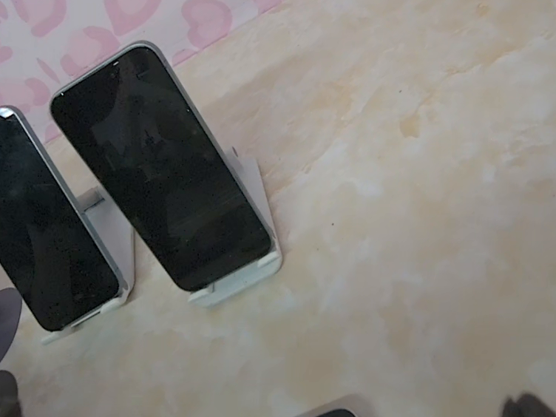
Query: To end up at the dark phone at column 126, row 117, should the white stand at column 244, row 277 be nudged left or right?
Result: left
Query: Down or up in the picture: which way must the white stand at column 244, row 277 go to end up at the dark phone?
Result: up
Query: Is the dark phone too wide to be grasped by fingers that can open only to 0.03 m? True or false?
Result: true
